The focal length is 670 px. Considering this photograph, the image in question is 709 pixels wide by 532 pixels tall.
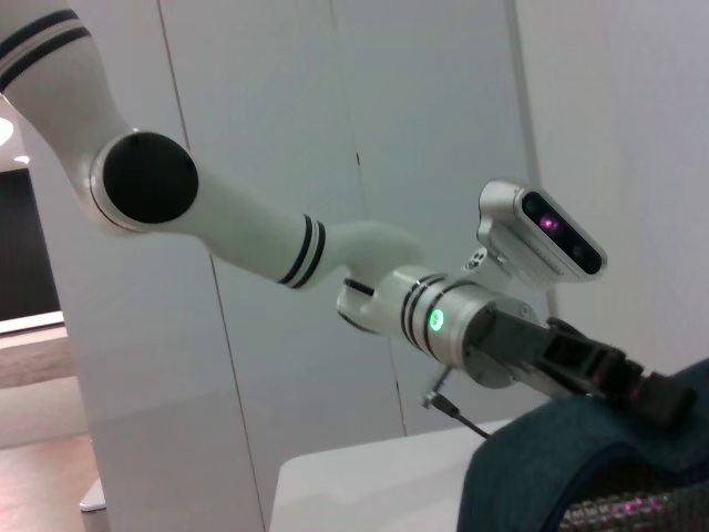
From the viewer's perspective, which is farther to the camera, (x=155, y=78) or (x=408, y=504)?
(x=155, y=78)

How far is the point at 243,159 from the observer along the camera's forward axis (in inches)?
58.98

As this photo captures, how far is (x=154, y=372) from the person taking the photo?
5.215 ft

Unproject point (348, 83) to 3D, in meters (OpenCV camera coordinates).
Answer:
(-0.030, -0.404, 1.461)

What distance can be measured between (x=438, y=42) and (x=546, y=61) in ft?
0.837

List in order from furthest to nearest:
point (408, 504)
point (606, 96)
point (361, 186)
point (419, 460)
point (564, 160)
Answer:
point (361, 186)
point (564, 160)
point (606, 96)
point (419, 460)
point (408, 504)

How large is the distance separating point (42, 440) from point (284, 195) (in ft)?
8.273

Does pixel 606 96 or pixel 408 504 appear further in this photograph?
pixel 606 96

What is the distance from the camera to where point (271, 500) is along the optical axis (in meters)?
1.611

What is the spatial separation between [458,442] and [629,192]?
51.3 cm

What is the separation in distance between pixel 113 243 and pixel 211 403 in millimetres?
437

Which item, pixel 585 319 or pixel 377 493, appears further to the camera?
pixel 585 319

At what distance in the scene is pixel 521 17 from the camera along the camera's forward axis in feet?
4.533

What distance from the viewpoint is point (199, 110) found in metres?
1.492

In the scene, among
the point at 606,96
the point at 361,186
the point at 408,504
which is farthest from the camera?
the point at 361,186

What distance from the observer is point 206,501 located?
5.322 ft

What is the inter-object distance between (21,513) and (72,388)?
1562mm

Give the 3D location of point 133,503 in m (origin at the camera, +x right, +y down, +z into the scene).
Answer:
(-0.552, 0.566, 1.636)

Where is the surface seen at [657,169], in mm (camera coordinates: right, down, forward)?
(408, -139, 934)

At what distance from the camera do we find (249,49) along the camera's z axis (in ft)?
4.820

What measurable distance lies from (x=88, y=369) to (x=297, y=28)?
923 millimetres

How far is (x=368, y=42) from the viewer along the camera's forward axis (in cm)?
144.8

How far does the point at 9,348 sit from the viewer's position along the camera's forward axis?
421.9 centimetres
